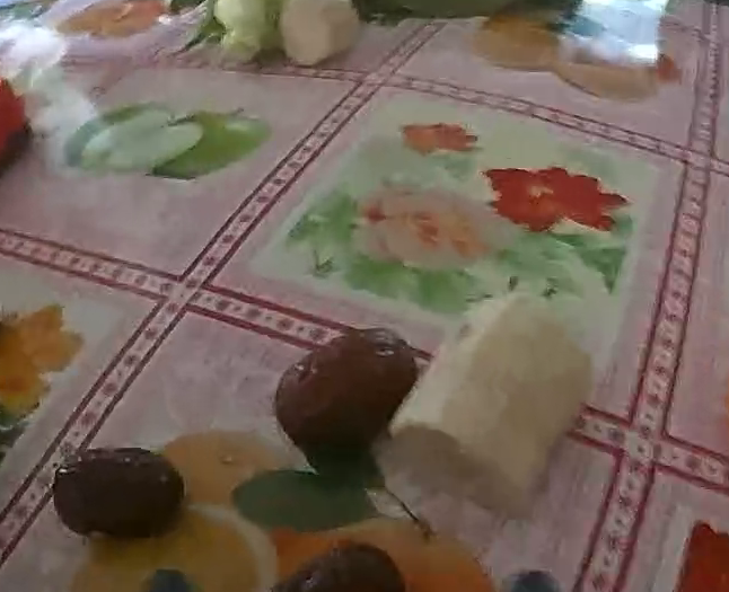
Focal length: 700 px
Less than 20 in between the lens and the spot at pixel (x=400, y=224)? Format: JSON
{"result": true}

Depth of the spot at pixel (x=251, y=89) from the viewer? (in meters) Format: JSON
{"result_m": 0.259}

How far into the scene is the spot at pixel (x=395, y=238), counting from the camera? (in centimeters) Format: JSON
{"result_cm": 19.0}

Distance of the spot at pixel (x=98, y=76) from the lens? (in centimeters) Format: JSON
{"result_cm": 29.2}

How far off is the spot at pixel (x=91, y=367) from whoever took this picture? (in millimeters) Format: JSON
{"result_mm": 167}

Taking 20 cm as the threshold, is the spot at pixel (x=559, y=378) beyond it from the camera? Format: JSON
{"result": false}

